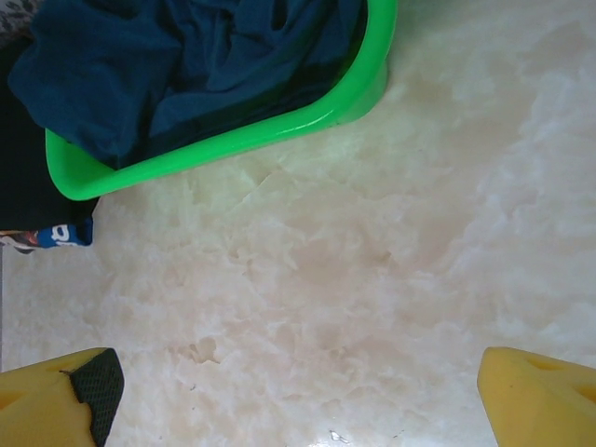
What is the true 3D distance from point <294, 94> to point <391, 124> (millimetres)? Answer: Around 87 mm
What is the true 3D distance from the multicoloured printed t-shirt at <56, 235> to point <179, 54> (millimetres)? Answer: Around 288 mm
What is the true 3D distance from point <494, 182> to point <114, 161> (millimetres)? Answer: Around 368 mm
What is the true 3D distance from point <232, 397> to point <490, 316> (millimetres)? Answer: Around 250 mm
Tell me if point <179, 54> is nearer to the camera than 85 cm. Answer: Yep
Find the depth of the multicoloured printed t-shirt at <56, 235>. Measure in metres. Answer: Around 0.482 m
